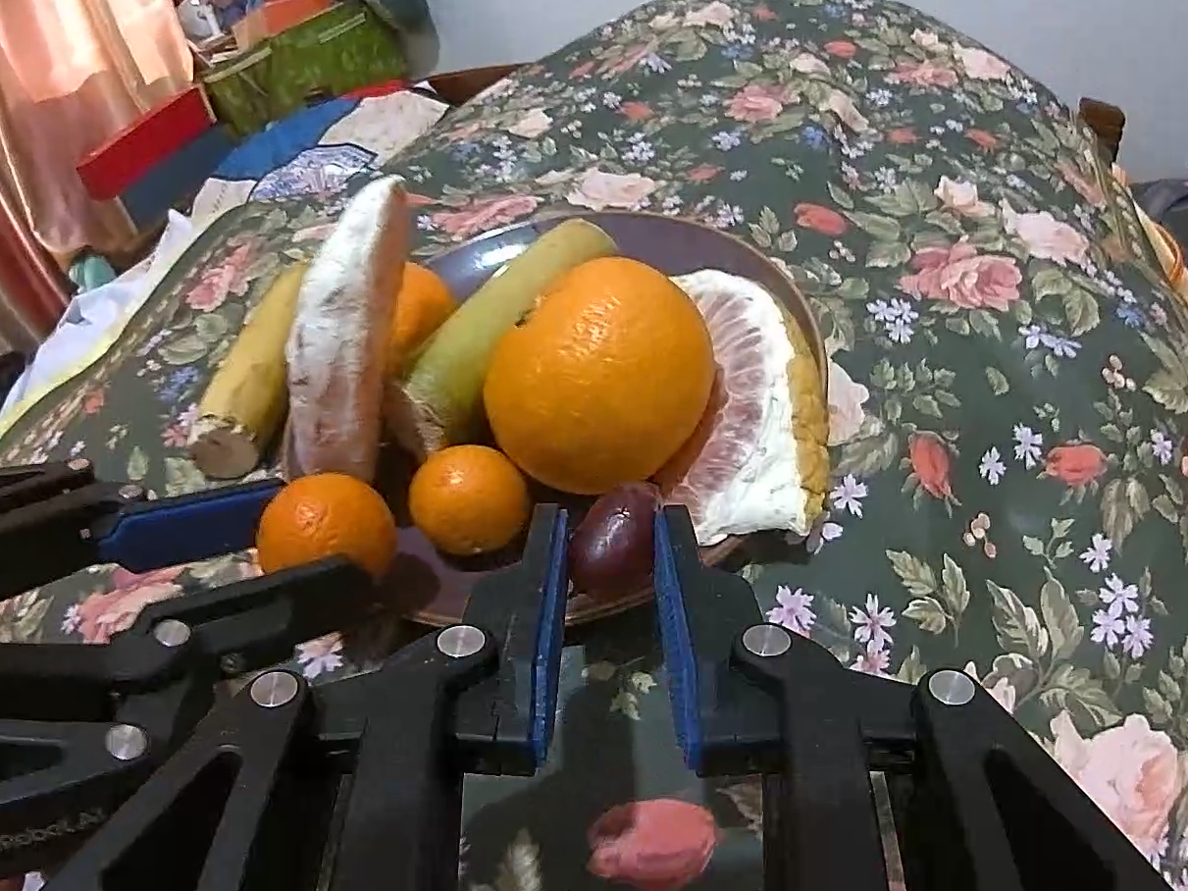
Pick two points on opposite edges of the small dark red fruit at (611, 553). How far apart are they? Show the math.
Physical size ≈ 2.4 cm
Opposite edges: (607, 599), (619, 486)
Size in the image = √((619 − 607)² + (599 − 486)²) = 114 px
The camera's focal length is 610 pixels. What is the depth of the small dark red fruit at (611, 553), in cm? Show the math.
Depth = focal length × physical size ÷ size in the image = 610 × 2.4 ÷ 114 = 12.8 cm
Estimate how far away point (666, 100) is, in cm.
42.8
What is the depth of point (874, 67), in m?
0.42
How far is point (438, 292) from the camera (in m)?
0.21
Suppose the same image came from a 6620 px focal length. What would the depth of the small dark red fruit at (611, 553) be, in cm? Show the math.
Depth = focal length × physical size ÷ size in the image = 6620 × 2.4 ÷ 114 = 139.4 cm
